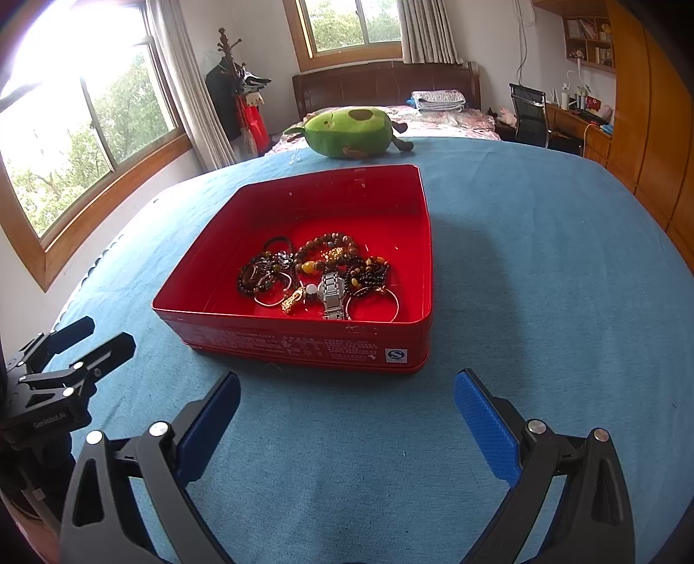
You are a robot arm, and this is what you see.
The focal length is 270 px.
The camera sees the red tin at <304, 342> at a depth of 18.4 centimeters.
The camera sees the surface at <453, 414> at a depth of 17.0 centimeters.
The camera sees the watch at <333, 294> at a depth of 25.1 centimeters.
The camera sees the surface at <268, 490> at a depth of 15.3 centimeters.
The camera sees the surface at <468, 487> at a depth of 13.2 centimeters.
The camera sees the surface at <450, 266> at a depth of 26.2 centimeters.
